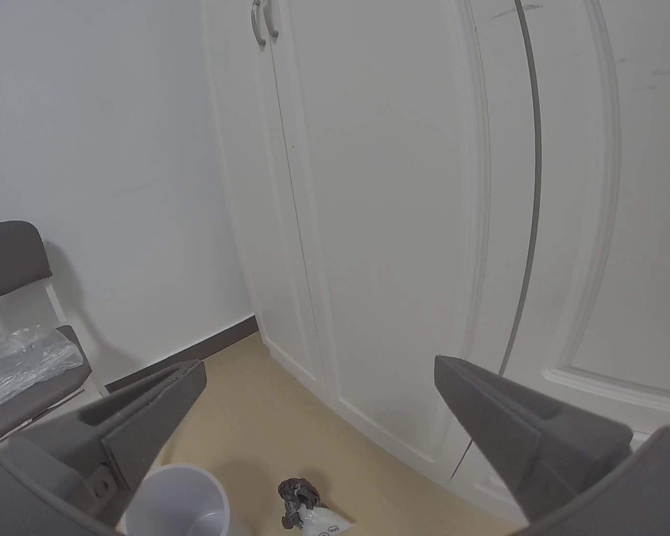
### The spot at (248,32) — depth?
36.9 cm

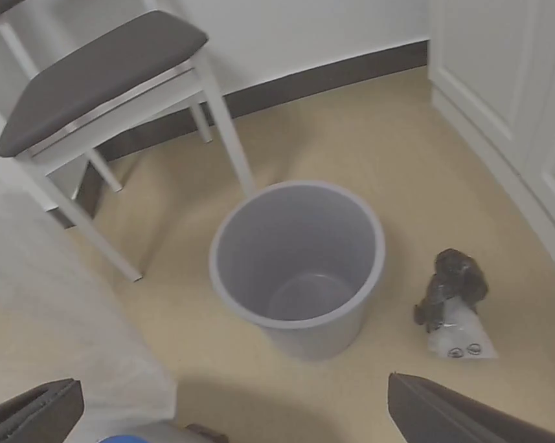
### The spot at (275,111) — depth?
104.8 cm

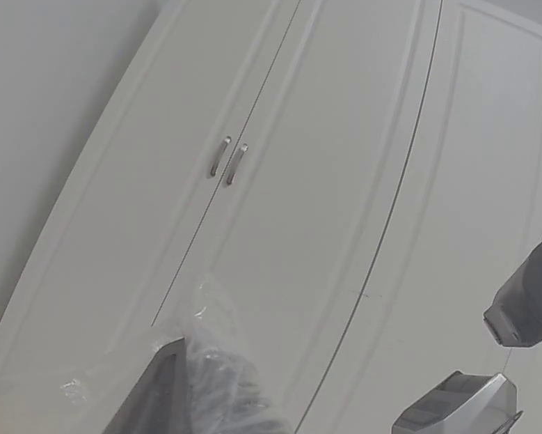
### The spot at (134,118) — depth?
89.0 cm

